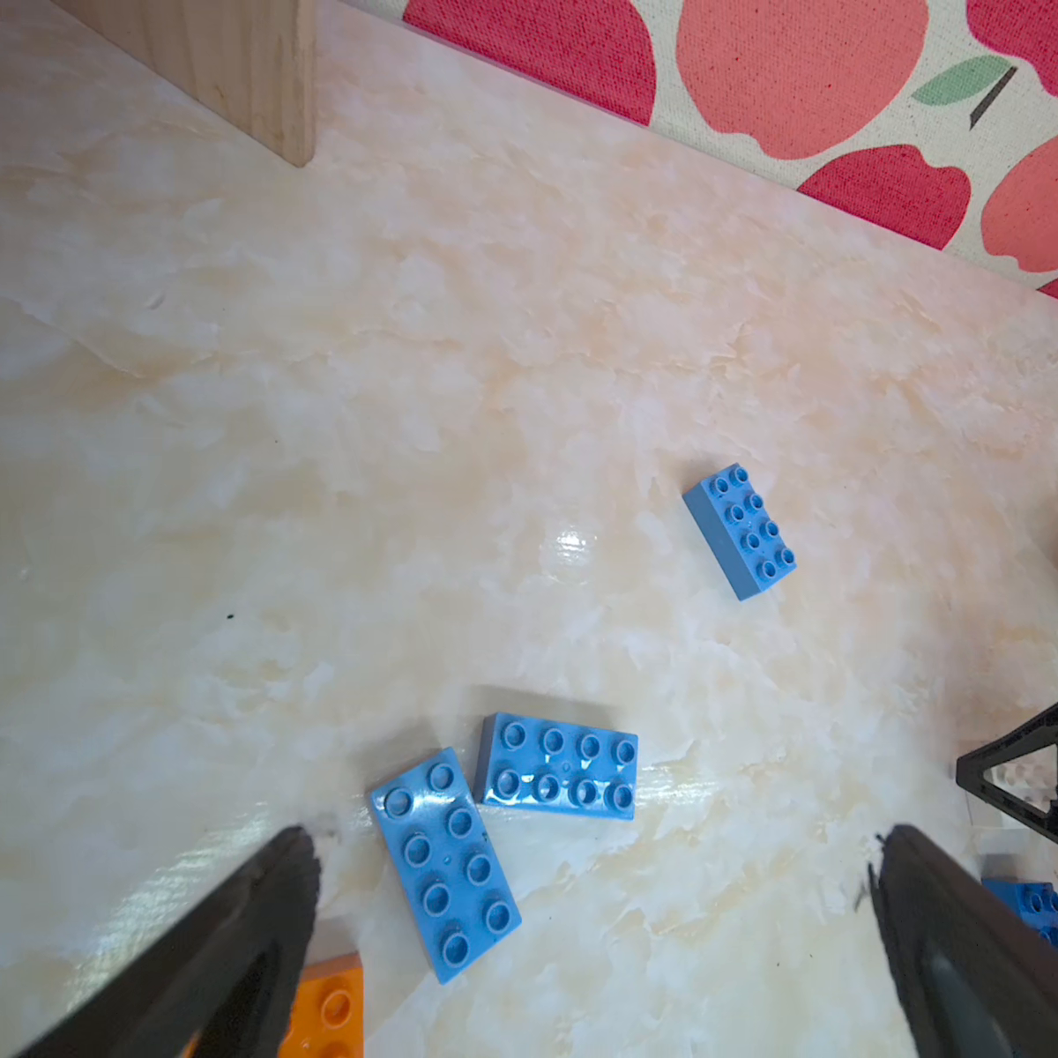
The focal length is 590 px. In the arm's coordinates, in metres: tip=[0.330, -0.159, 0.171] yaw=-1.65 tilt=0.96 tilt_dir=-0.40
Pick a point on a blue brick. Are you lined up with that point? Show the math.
Blue brick: pixel (428, 821)
Where the gripper would land if lowered straight down: (441, 826)
Error right in the picture ≈ -0.005 m
Error up in the picture ≈ 0.002 m
Picture right, in the arm's axes = (cos(yaw), sin(yaw)) = (cos(-1.65), sin(-1.65)) = (-0.079, -0.997)
Picture up, in the arm's axes = (-sin(yaw), cos(yaw)) = (0.997, -0.079)
Move = error right * picture right + error up * picture up = -0.005 * (-0.079, -0.997) + 0.002 * (0.997, -0.079) = (0.002, 0.005) m
Goal = tip + move = (0.330, -0.159) + (0.002, 0.005) = (0.332, -0.154) m
Distance to move = sqrt(0.002^2 + 0.005^2) = 0.005 m
Lined up (within 0.02 m)? 0.005 < 0.02, so yes
